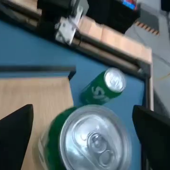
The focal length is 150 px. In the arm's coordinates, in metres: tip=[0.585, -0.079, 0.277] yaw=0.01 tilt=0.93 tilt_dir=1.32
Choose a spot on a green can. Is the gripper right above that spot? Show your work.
Green can: pixel (88, 139)
Going straight down, the gripper lands at: (83, 112)
Error right in the picture ≈ 0.004 m
Error up in the picture ≈ -0.018 m
Picture right, in the arm's axes = (cos(yaw), sin(yaw)) = (cos(0.01), sin(0.01)) = (1.000, 0.010)
Picture up, in the arm's axes = (-sin(yaw), cos(yaw)) = (-0.010, 1.000)
Move = error right · picture right + error up · picture up = 0.004 · (1.000, 0.010) + (-0.018) · (-0.010, 1.000) = (0.004, -0.018) m
Goal = tip + move = (0.585, -0.079) + (0.004, -0.018) = (0.589, -0.097) m
Length of the move = √(0.004² + (-0.018)²) = 0.018 m
Lined up (within 0.02 m)? 0.018 < 0.02, so yes
